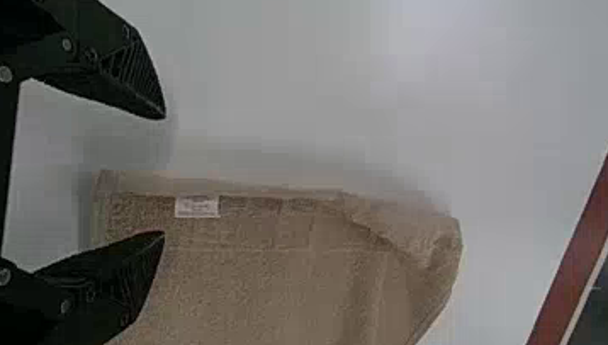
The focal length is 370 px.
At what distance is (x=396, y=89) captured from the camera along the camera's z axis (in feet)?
1.012

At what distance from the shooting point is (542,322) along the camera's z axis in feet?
7.938

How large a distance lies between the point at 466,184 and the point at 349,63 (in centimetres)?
18.5

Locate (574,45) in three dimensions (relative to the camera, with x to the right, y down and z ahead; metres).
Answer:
(0.281, -0.132, 0.385)

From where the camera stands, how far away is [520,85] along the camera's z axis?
14.52 inches

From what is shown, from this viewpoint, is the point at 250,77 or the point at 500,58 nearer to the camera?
the point at 250,77

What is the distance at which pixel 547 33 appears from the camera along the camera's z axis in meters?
0.362

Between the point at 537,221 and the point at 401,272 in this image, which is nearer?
the point at 401,272

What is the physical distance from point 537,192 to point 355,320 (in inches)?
10.33

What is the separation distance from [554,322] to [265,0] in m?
3.042

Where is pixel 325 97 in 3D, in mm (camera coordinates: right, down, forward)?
(17, -60, 295)

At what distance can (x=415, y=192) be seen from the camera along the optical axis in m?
0.352

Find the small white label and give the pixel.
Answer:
(196, 206)

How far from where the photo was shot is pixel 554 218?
467 millimetres

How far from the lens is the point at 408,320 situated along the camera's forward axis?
403 mm

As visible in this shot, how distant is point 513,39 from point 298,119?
22.1 cm

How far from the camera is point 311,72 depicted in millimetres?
285

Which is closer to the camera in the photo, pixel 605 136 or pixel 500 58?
pixel 500 58
